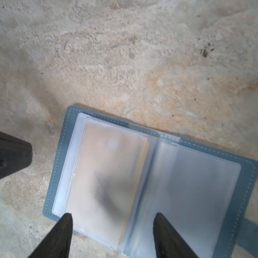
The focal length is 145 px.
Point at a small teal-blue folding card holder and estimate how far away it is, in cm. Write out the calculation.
Position in the image: (246, 178)
Edge pixels: (53, 166), (241, 223)
Size in the image = √((241 − 53)² + (223 − 166)²) = 196 px
Real size ≈ 15.9 cm
Depth = focal length × real size / size in the image = 145 × 15.9 / 196 = 11.8 cm
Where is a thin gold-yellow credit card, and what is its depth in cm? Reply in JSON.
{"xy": [107, 174], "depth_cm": 12.6}
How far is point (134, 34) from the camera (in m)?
0.130
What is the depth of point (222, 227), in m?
0.110
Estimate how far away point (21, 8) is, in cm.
15.0
